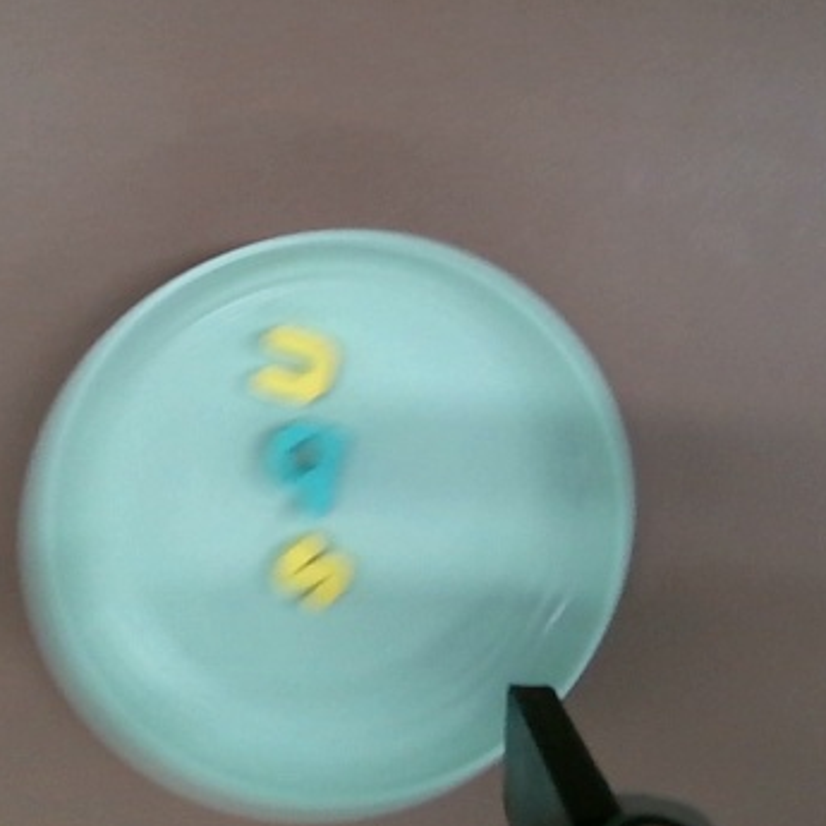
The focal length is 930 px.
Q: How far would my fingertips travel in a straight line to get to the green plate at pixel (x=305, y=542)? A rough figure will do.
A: 16 centimeters
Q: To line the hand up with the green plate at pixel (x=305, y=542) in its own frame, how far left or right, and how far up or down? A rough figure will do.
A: right: 1 centimeter, down: 2 centimeters
